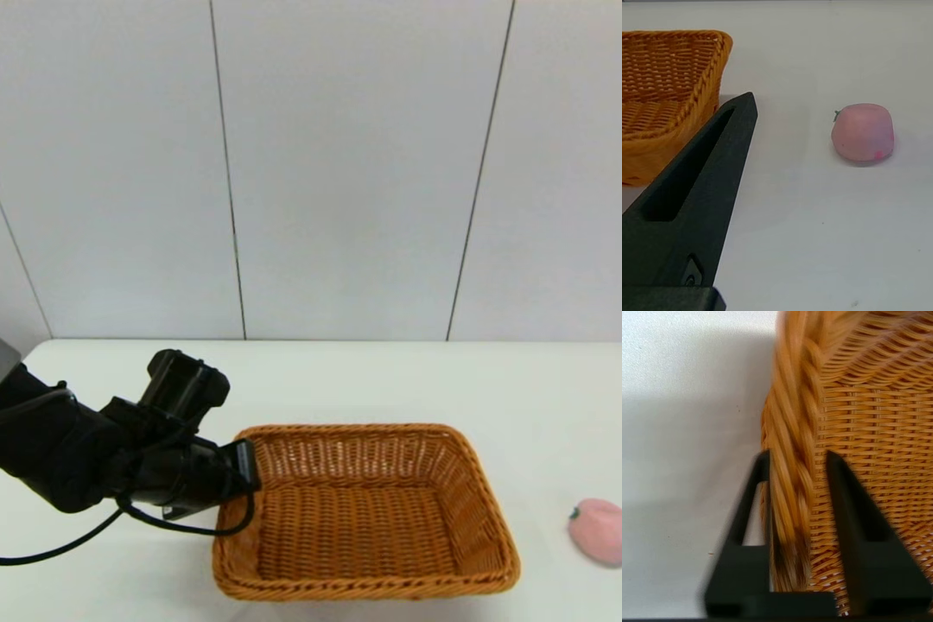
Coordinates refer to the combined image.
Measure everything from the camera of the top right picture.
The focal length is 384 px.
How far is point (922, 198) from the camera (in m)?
0.362
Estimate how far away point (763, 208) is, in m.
0.357
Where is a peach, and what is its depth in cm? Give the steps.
Position in the image: (862, 133)
Edges: (831, 134), (894, 134)
Apparent size = 894 - 831 = 63 px
Actual size ≈ 6.5 cm
Depth = focal length * actual size / apparent size = 384 * 6.5 / 63 = 39.6 cm
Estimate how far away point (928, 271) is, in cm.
30.6
